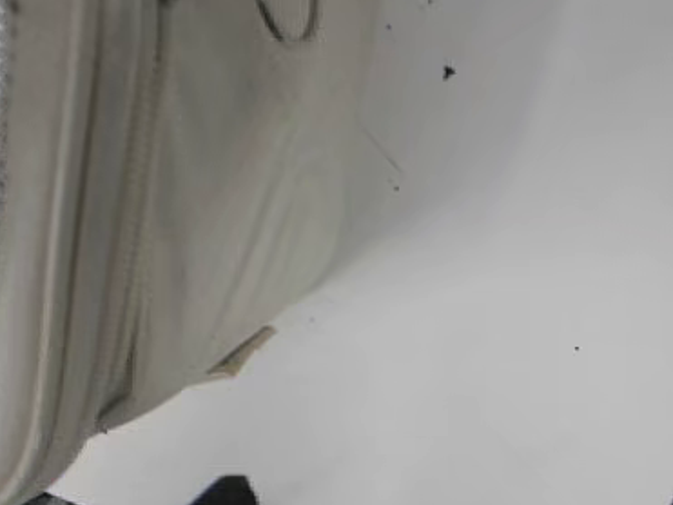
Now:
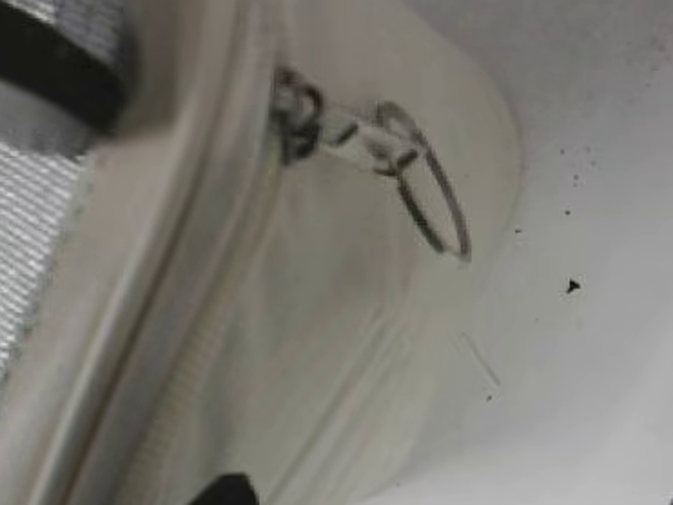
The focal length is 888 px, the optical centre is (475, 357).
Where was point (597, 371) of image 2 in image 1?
[483, 144]
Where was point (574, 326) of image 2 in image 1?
[456, 107]
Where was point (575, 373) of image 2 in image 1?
[465, 149]
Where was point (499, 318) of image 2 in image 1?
[390, 111]
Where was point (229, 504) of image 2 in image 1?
on the gripper
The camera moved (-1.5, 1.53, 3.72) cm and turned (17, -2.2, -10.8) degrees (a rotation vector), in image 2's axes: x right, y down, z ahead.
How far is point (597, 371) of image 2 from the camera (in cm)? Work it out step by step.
Same point in image 1: (483, 144)
Lens distortion: small
Without the rotation = (483, 144) rotated by (-17, 2.2, 10.8) degrees = (531, 418)
Shift in x = 531 - 597 = -66 px
Pixels from centre = 531 - 475 = 56 px
Depth = (focal length · move right - pixels from centre · move ahead) / shift = (888 · (-1.5) - 56 · 3.72) / (-66) = (-1332 - 208.32) / (-66) = -1540.32 / (-66) = 23.3 cm
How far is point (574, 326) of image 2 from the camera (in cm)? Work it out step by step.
Same point in image 1: (456, 107)
Lens distortion: small
Without the rotation = (456, 107) rotated by (-17, 2.2, 10.8) degrees = (511, 379)
Shift in x = 511 - 574 = -63 px
Pixels from centre = 511 - 475 = 36 px
Depth = (focal length · move right - pixels from centre · move ahead) / shift = (888 · (-1.5) - 36 · 3.72) / (-63) = (-1332 - 133.92) / (-63) = -1465.92 / (-63) = 23.3 cm
